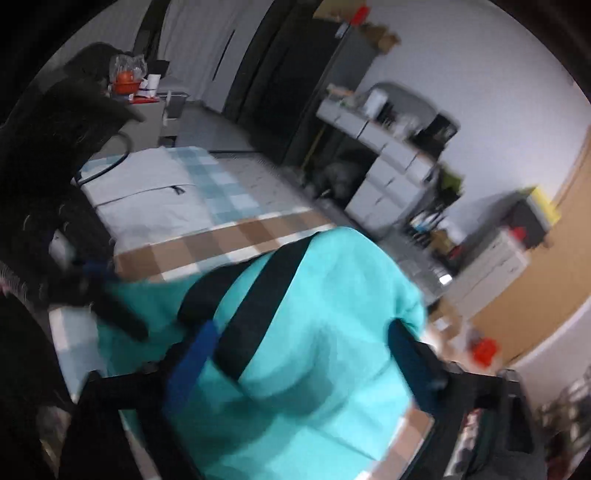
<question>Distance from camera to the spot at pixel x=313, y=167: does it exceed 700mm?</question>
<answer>Yes.</answer>
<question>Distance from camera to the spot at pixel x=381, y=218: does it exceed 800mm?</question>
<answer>Yes.</answer>
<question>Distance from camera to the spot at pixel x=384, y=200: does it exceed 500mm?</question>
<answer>Yes.</answer>
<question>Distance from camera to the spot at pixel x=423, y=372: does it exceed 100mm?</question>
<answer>No.</answer>
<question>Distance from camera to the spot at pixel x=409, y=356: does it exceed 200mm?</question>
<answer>No.</answer>
